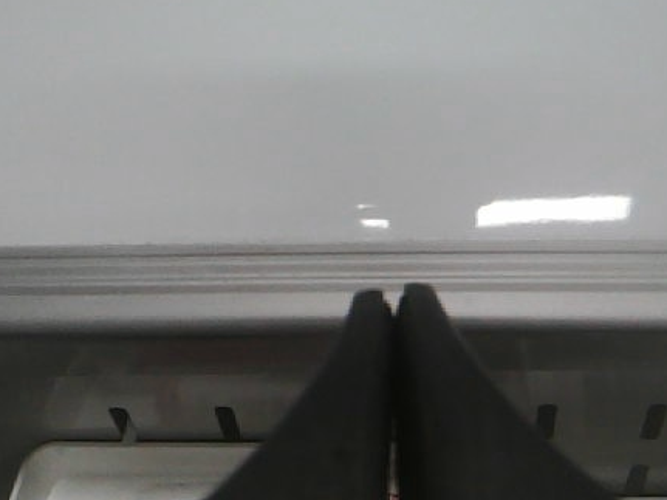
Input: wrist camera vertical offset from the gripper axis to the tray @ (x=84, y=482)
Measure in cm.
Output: down by 15 cm
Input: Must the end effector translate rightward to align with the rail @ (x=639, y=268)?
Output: yep
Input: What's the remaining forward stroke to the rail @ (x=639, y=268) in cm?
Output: approx. 6 cm
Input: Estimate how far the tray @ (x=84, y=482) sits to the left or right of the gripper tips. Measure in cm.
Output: left by 12 cm
